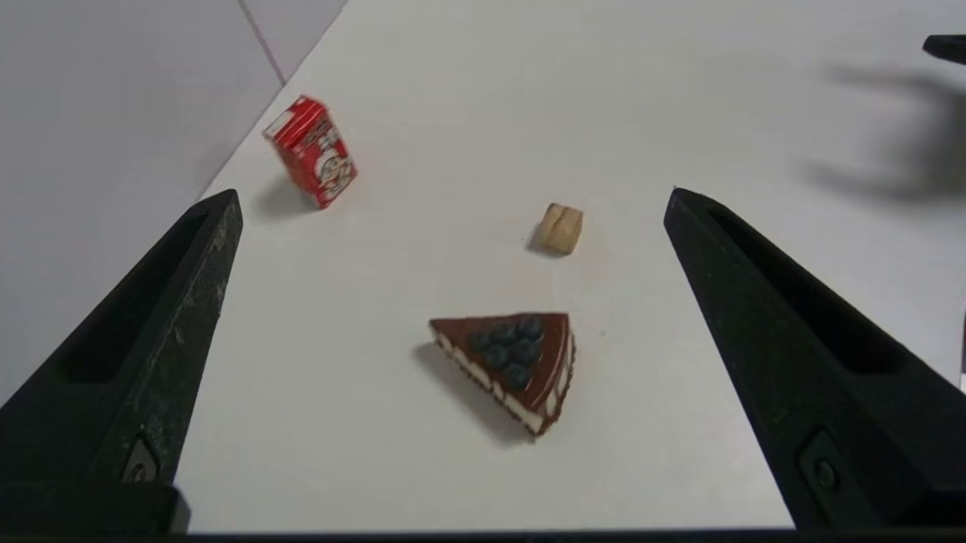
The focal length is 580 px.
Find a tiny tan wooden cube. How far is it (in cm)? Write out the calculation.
Location: (558, 233)
Opposite edges: (553, 252), (566, 207)
Size in the image = √((566 − 553)² + (252 − 207)²) = 47 px
Physical size ≈ 3.4 cm
Distance = focal length × physical size / size in the image = 580 × 3.4 / 47 = 42.0 cm
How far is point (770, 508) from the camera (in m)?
0.32
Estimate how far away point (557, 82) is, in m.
0.53
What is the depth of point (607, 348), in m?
0.39
